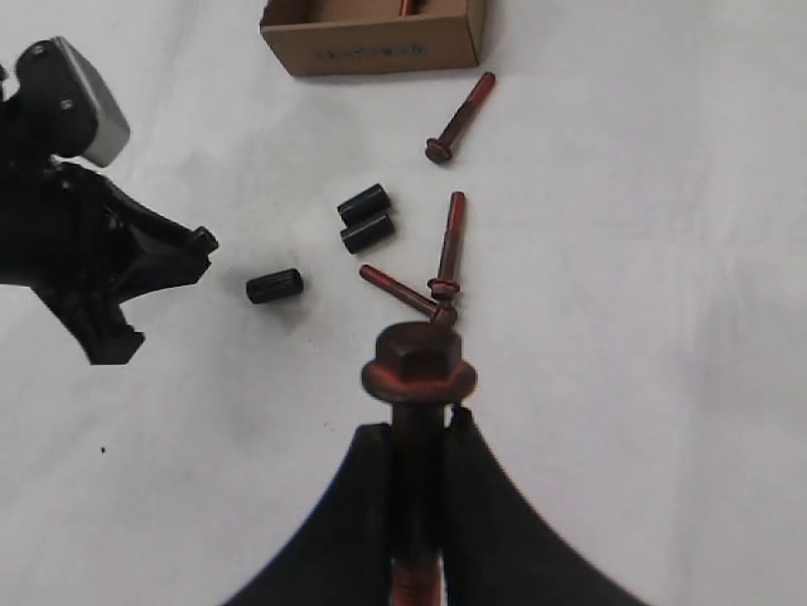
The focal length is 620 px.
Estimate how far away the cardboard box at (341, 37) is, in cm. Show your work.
True size ≈ 15.4 cm
Edge pixels: (265, 37), (481, 37)
Size in pixels = 481 - 265 = 216 px
Depth = focal length * true size / size in pixels = 620 * 15.4 / 216 = 44.2 cm
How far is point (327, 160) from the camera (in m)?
0.46
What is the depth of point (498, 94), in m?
0.45
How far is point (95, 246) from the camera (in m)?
0.31
